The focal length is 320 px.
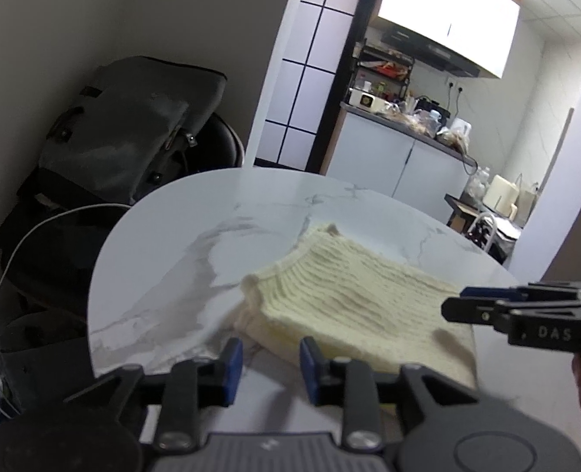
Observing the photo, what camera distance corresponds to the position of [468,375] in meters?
0.188

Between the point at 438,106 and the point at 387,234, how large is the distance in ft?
7.245

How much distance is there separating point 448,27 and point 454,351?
2.316 meters

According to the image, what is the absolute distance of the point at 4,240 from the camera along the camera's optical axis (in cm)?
46.8

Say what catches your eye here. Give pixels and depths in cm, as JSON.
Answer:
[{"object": "round white marble table", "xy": [186, 224], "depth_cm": 27.5}, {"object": "cream ribbed towel", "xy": [343, 298], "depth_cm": 22.1}, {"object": "kitchen counter", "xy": [379, 118], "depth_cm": 189.0}]

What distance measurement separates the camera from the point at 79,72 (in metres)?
0.621

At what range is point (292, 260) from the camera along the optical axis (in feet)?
0.760

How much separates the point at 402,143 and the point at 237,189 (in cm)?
186.5

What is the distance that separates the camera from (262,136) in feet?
8.484

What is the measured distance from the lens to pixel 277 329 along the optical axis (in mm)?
175

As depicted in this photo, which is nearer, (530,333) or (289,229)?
(530,333)

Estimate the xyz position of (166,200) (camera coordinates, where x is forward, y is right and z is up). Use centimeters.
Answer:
(30.6, -12.4, 3.8)

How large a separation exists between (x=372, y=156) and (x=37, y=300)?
6.498 ft

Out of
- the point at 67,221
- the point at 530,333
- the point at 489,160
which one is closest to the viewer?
the point at 530,333

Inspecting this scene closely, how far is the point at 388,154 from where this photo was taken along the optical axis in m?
2.014

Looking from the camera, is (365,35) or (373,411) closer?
(373,411)

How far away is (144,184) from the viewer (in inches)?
23.81

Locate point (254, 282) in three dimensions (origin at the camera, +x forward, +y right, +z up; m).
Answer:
(0.185, -0.021, -0.027)
